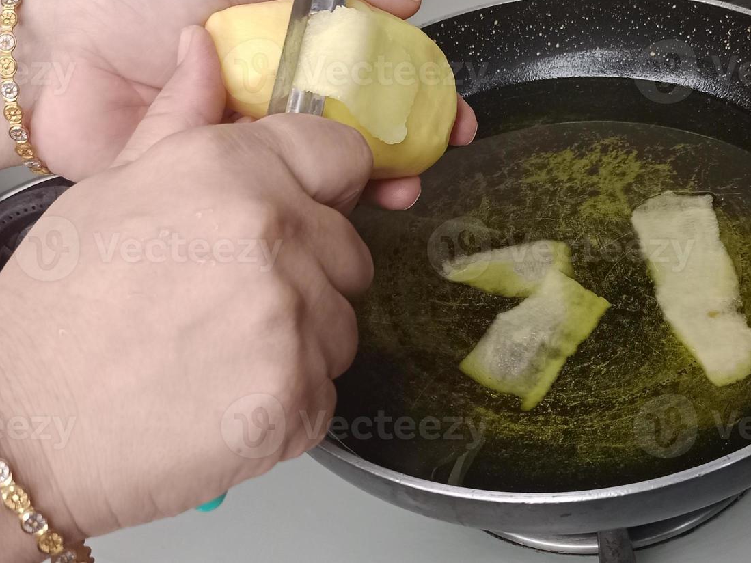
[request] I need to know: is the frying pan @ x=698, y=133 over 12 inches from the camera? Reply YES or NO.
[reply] YES
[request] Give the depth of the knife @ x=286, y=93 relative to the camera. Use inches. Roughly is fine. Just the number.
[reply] 15
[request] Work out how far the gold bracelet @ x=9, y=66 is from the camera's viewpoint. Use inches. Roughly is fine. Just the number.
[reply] 17
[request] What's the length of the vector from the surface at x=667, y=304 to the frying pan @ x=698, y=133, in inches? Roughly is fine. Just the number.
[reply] 4
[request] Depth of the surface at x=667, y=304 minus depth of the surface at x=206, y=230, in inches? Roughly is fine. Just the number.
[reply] 5
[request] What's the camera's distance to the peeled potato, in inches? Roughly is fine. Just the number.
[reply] 15
